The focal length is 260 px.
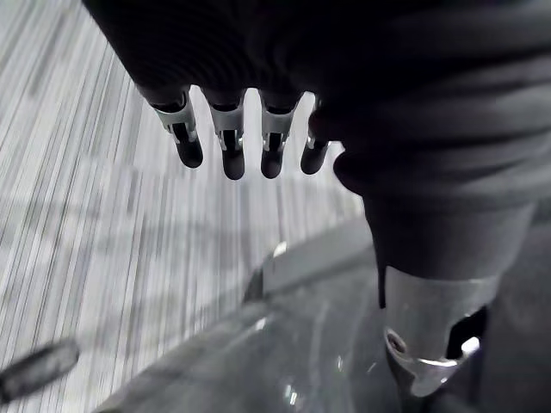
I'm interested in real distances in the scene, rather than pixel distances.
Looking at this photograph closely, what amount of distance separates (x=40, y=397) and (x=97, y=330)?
12.6 centimetres

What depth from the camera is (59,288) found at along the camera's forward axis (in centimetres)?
50.6

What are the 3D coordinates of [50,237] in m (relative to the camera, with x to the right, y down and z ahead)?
(-0.463, 0.045, 0.521)

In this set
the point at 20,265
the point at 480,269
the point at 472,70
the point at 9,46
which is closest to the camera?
the point at 472,70

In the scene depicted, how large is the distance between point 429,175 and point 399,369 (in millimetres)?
110

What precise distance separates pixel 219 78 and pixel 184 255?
1.944 feet

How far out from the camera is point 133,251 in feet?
1.89

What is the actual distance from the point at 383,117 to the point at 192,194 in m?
0.68

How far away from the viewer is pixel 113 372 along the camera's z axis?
48.3 cm

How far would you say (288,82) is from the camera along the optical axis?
0.07 metres

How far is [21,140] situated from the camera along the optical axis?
551mm

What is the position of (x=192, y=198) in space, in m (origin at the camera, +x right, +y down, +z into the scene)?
(-0.232, -0.044, 0.675)

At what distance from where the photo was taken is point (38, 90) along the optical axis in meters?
0.60

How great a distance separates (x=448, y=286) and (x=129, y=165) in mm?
726

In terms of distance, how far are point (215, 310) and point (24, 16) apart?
89.8 cm

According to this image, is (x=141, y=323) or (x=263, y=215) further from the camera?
(x=263, y=215)

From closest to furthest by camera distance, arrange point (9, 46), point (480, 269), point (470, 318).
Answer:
point (480, 269), point (470, 318), point (9, 46)

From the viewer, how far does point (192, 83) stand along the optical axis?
0.267 ft

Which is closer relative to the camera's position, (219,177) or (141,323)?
(141,323)

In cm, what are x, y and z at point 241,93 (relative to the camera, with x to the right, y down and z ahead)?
(-1.6, -4.8, 10.3)

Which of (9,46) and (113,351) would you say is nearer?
(113,351)

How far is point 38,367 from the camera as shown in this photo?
1.485ft

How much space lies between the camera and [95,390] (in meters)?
0.47
